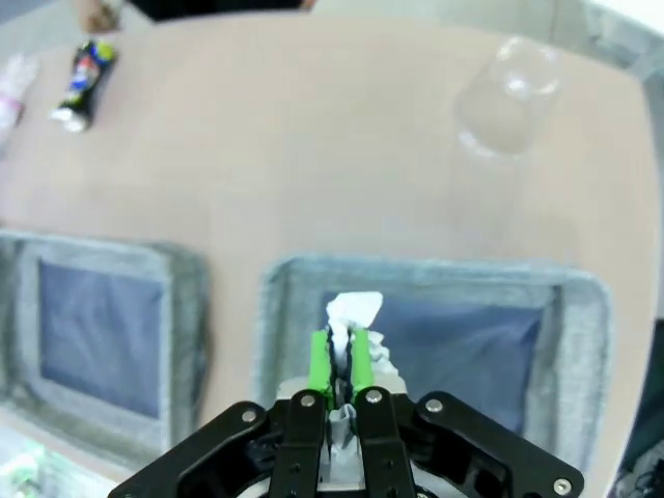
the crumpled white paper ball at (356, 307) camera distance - 6 inches
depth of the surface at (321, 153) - 14 inches
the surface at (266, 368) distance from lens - 11 inches
